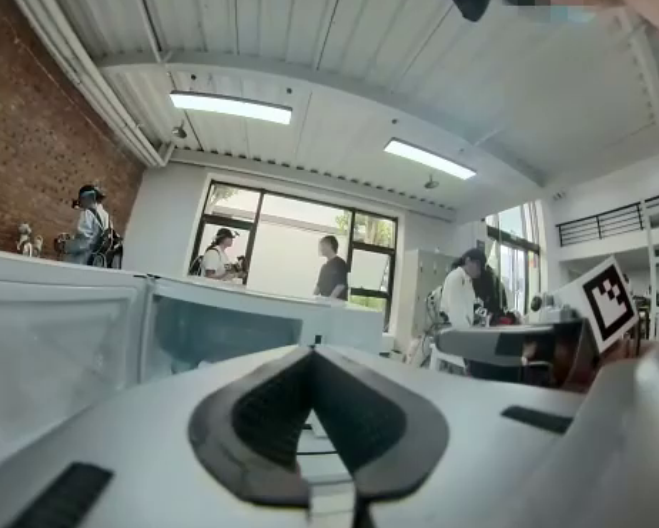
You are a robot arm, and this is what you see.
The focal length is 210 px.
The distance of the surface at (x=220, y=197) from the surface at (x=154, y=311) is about 10.7 ft.
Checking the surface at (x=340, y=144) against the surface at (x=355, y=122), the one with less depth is the surface at (x=355, y=122).
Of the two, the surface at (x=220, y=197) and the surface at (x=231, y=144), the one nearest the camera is the surface at (x=231, y=144).
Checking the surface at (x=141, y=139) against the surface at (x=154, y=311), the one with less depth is the surface at (x=154, y=311).
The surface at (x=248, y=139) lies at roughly 7.8 ft from the camera.
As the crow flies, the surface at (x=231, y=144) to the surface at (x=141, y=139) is 3.9 ft.
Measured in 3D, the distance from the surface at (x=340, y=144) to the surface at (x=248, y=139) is 3.9 ft.
